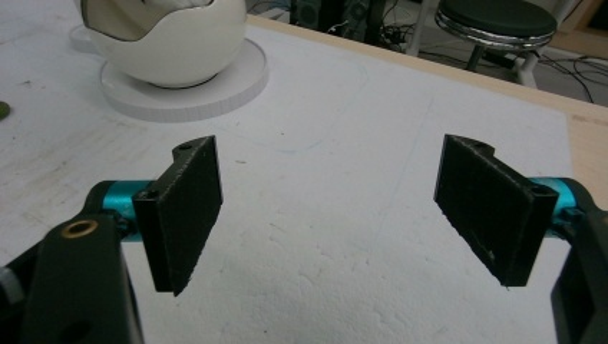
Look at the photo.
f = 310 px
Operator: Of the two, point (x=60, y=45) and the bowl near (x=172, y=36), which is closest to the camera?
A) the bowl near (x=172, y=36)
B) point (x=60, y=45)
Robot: A
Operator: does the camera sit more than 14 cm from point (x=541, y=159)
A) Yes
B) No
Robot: A
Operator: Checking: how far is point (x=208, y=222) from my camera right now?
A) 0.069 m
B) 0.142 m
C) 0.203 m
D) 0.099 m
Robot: D
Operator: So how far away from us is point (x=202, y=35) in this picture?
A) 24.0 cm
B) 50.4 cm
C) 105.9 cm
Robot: A
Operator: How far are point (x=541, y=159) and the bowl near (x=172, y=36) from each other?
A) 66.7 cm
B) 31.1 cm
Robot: B
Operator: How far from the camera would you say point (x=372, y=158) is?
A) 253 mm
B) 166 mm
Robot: A
